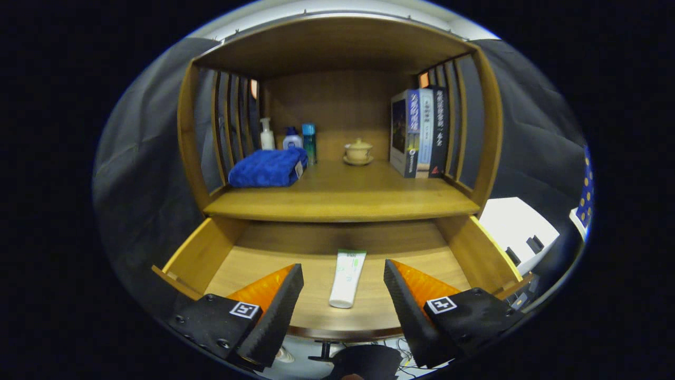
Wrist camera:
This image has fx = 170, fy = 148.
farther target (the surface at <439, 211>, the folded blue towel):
folded blue towel
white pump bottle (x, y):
<267, 135>
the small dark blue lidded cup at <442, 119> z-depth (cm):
Small dark blue lidded cup not visible
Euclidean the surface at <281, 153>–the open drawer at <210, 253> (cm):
35.5
